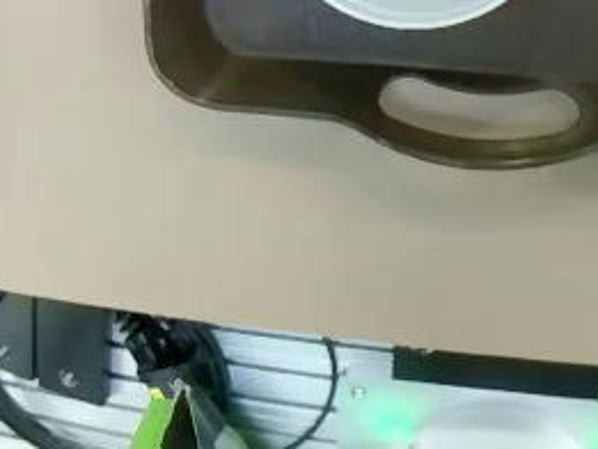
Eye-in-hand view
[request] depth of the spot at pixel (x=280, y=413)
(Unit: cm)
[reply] It's 62.9 cm away.
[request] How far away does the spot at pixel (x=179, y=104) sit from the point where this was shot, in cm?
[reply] The spot at pixel (x=179, y=104) sits about 38.7 cm away.
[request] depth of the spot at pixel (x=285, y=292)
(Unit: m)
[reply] 0.412 m or so.
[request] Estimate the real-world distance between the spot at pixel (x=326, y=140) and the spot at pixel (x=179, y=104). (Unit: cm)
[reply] Roughly 7.2 cm.
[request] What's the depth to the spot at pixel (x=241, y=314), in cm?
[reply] Somewhere near 42.3 cm.
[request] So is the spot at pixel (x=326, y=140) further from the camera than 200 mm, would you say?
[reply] Yes
